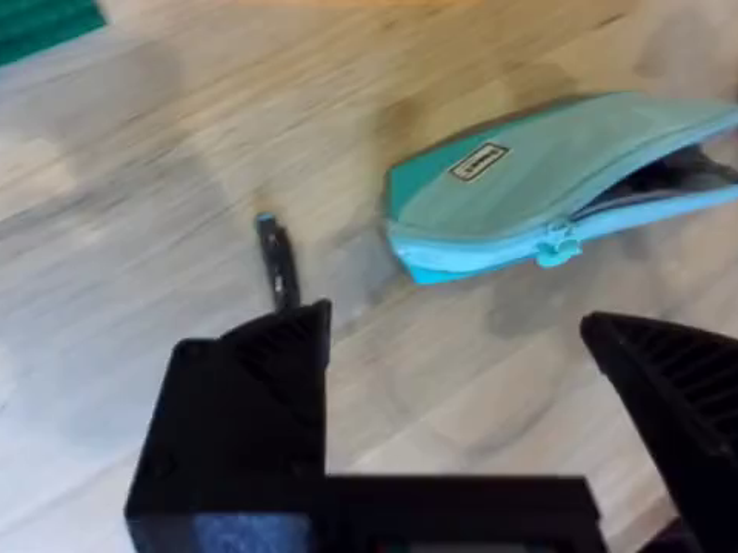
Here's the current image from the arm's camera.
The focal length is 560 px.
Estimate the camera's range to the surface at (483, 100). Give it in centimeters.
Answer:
About 36.5 centimeters.
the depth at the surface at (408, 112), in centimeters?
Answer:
About 34.0 centimeters.
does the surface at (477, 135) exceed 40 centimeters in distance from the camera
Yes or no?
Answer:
No.
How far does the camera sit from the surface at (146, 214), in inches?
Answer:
About 10.9 inches.
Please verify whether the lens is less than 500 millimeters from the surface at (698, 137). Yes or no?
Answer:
Yes.
